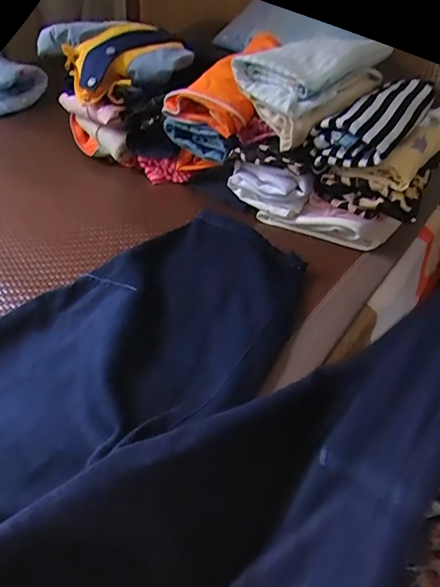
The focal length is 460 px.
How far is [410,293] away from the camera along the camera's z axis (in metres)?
0.60

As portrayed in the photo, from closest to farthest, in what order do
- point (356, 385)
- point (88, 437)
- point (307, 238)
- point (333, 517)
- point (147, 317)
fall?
point (333, 517), point (88, 437), point (356, 385), point (147, 317), point (307, 238)

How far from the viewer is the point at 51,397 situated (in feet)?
1.37

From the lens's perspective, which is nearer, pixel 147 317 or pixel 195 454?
pixel 195 454

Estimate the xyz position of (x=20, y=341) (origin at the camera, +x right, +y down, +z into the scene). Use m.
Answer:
(-0.205, 0.050, 0.476)

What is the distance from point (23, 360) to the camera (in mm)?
458

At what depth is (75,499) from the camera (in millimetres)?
313

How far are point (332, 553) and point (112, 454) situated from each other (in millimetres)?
161

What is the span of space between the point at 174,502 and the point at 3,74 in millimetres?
1053

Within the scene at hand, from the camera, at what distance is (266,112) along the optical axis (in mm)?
622

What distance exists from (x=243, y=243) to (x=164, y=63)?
0.36 m

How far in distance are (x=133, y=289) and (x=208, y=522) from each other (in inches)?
10.55

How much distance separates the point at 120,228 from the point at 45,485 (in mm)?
413

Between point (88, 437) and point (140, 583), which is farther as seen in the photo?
point (88, 437)

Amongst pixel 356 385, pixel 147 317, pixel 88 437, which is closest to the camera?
pixel 88 437

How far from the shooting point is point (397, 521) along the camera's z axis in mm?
250

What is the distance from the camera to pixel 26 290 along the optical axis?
0.56 metres

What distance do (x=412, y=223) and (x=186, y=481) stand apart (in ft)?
1.41

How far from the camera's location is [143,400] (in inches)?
16.45

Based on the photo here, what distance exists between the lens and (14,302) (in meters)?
0.54

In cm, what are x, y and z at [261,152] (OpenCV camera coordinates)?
(5.9, -20.1, 66.1)

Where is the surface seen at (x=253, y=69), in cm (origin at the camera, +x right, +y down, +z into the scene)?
(4.5, -30.2, 62.3)

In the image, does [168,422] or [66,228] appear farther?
[66,228]
